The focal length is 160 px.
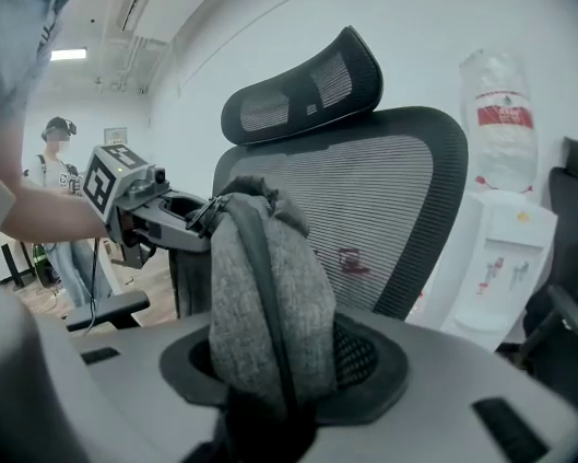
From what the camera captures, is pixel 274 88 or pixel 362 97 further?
pixel 274 88

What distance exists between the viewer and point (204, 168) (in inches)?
55.15

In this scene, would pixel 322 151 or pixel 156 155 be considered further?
pixel 156 155

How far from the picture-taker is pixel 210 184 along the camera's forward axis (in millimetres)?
1424

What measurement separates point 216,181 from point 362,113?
386mm

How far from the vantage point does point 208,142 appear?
1274mm

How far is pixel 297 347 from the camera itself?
7.7 cm

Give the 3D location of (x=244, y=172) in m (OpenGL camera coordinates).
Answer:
(-0.106, 0.139, -0.369)

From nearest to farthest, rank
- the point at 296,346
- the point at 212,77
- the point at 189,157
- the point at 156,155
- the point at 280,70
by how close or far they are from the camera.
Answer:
the point at 296,346, the point at 280,70, the point at 212,77, the point at 189,157, the point at 156,155

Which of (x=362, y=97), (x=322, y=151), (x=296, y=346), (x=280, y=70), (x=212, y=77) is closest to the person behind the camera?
(x=296, y=346)

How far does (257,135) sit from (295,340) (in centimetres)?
37.3

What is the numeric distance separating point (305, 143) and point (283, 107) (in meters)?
0.095

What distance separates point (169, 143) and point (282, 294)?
2.548 metres

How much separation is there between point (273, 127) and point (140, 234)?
30.2 centimetres

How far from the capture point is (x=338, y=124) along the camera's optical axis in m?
0.240

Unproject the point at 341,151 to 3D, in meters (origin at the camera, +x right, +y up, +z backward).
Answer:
(0.085, 0.128, -0.245)

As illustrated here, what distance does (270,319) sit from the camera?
0.080 m

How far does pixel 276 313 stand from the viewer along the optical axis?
0.082 metres

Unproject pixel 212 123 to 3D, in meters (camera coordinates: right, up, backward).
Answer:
(-0.649, 0.921, -1.174)

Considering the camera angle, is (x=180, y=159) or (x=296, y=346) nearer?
(x=296, y=346)

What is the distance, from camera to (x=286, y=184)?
305mm

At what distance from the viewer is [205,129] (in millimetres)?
1245

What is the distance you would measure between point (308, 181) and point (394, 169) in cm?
13.9
